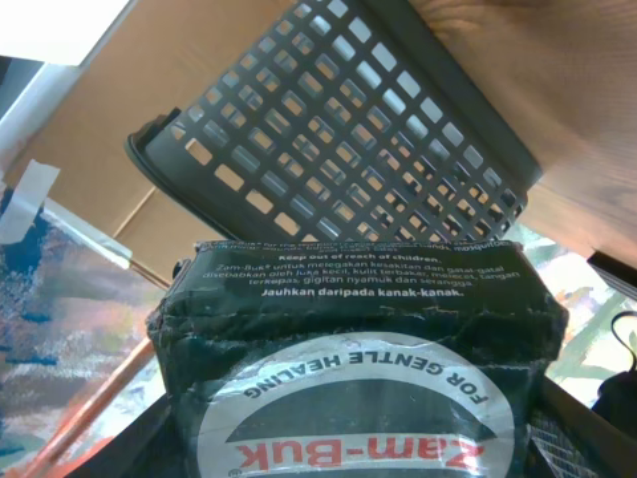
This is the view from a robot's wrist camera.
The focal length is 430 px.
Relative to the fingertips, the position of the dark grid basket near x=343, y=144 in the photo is higher.
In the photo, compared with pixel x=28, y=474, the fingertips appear higher.
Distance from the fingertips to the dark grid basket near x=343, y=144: 338 millimeters.
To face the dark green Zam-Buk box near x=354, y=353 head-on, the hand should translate 2 millimeters to the right and 28 millimeters up.
